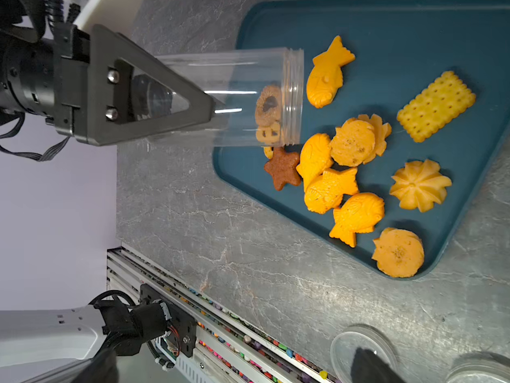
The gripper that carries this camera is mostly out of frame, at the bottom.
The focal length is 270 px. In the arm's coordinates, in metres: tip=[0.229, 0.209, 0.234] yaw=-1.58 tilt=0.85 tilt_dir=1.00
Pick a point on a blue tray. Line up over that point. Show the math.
Blue tray: pixel (488, 34)
Spot straight below the gripper: (399, 264)
Error right in the image ≈ 0.052 m
Error up in the image ≈ 0.172 m
Image right, in the arm's axes = (cos(yaw), sin(yaw)) = (cos(-1.58), sin(-1.58)) = (-0.009, -1.000)
Image up, in the arm's axes = (-sin(yaw), cos(yaw)) = (1.000, -0.009)
Move = error right × image right + error up × image up = 0.052 × (-0.009, -1.000) + 0.172 × (1.000, -0.009) = (0.172, -0.054) m
Goal = tip + move = (0.229, 0.209) + (0.172, -0.054) = (0.401, 0.155) m
Length of the move = √(0.172² + (-0.054)²) = 0.180 m
Lined up to begin with (within 0.02 m)? 0.180 ≥ 0.02, so no
